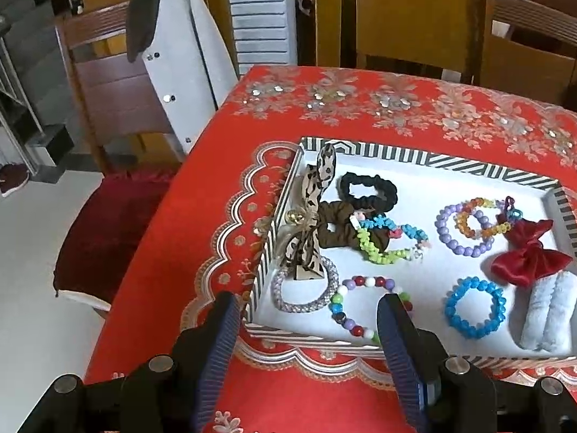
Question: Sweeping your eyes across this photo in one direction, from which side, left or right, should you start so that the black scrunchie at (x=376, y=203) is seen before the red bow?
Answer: left

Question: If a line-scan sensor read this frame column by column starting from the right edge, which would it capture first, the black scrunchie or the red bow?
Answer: the red bow

